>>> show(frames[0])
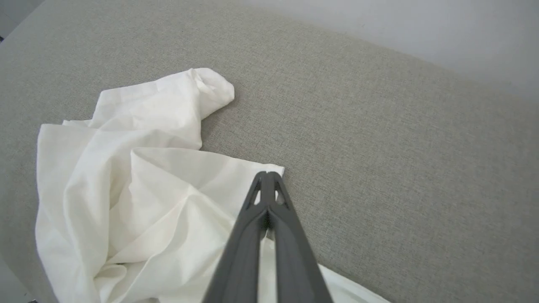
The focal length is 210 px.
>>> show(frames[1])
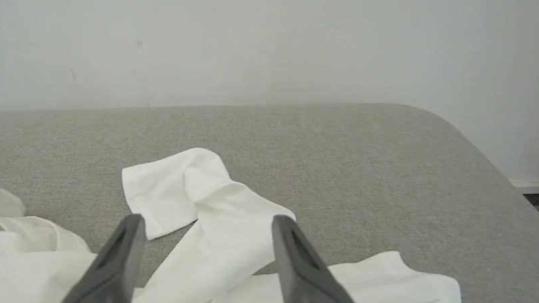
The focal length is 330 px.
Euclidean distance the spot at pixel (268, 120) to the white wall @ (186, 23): 218 millimetres
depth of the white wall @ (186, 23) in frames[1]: 515 millimetres
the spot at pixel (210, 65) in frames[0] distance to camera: 274 millimetres
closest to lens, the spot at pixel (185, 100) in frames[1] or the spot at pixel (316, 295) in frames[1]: the spot at pixel (316, 295) in frames[1]
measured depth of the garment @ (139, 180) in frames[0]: 163 millimetres
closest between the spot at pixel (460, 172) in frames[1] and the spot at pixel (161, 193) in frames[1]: the spot at pixel (161, 193) in frames[1]
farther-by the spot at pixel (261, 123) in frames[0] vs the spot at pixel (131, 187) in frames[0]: 70 millimetres
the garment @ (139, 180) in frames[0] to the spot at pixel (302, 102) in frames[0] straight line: 182 millimetres
